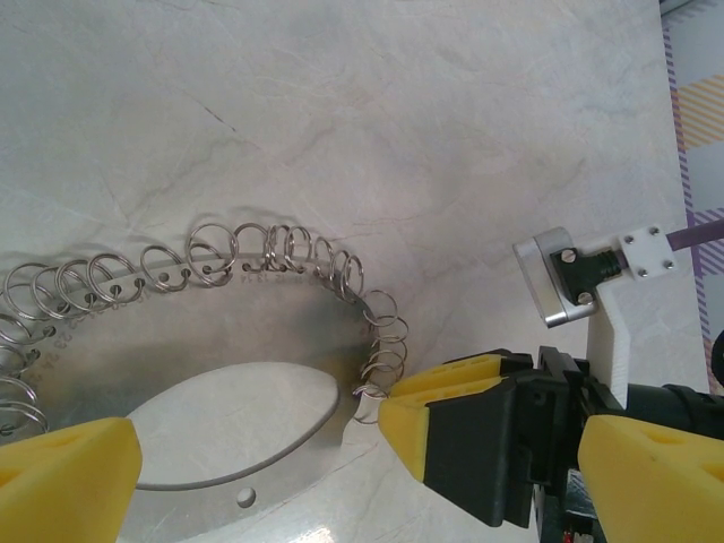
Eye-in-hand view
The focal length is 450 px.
Measured left/right from the fingertips, the coil located at (82, 289) sits 110mm left.
